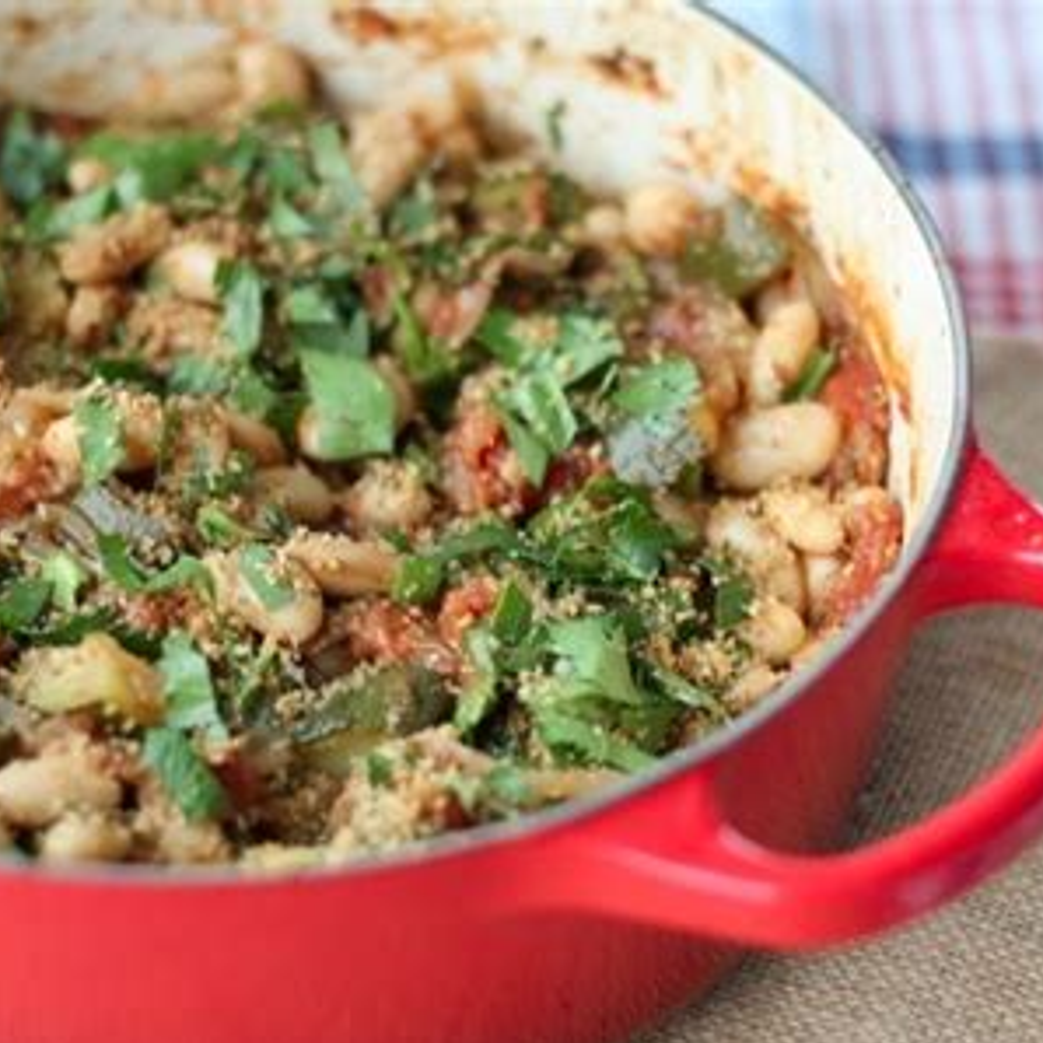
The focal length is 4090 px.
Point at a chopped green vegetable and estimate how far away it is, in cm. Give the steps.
Pixel: (183, 729)
Edge pixels: (180, 635), (194, 820)
Span in the image = √((194 − 180)² + (820 − 635)²) = 186 px
Real span ≈ 2.8 cm
Depth = focal length × real span ÷ span in the image = 4090 × 2.8 ÷ 186 = 61.6 cm
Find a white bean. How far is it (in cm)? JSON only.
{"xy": [54, 785], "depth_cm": 59.4}
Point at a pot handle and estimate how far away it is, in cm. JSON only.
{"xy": [946, 838], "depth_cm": 56.2}
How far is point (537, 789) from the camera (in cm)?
60.4
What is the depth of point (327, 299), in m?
0.724
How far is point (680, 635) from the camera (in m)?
0.655
